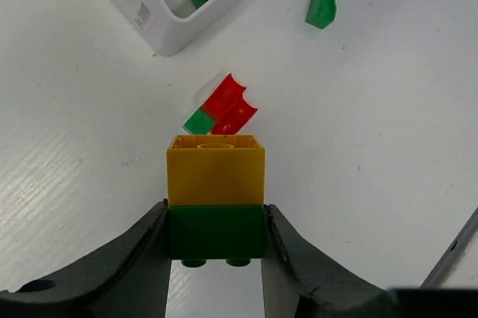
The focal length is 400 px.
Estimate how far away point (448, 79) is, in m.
0.351
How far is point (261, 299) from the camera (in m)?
0.296
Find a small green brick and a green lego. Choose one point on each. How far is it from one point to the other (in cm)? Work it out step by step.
Small green brick: at (199, 125), depth ≈ 27.7 cm
Green lego: at (320, 15), depth ≈ 30.4 cm
Gap in the image plane ≈ 12.4 cm
Depth gap = 30.4 - 27.7 = 2.7 cm
Total distance = √(gap in the image plane² + depth gap²) = √(12.4² + 2.7²) = 12.7 cm
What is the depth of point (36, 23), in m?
0.261
